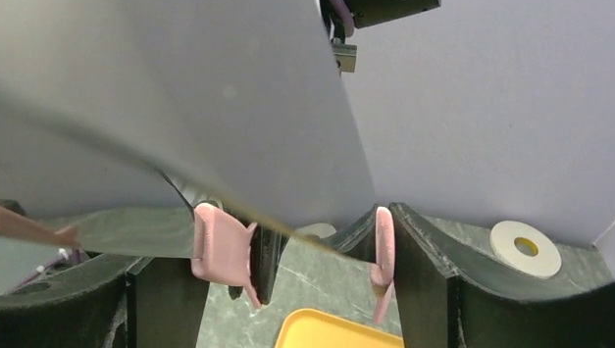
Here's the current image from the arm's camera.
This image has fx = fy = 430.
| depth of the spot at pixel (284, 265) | 63.1 cm |
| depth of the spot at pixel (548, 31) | 56.3 cm |
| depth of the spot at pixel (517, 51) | 58.5 cm |
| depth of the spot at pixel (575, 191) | 72.6 cm |
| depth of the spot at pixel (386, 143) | 70.5 cm |
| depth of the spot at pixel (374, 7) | 24.0 cm |
